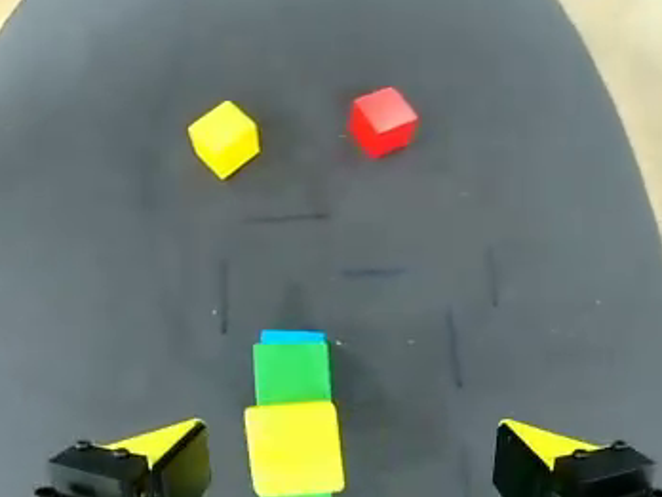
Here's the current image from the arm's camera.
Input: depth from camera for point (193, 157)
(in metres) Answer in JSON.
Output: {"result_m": 0.254}
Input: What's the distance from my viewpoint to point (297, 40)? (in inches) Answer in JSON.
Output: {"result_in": 11.7}
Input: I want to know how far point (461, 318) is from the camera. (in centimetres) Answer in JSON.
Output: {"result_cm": 22.7}
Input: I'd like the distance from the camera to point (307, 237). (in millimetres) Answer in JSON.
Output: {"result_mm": 239}
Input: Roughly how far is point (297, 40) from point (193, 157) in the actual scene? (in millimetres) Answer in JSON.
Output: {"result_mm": 132}
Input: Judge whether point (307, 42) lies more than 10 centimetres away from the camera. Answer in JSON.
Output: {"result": true}
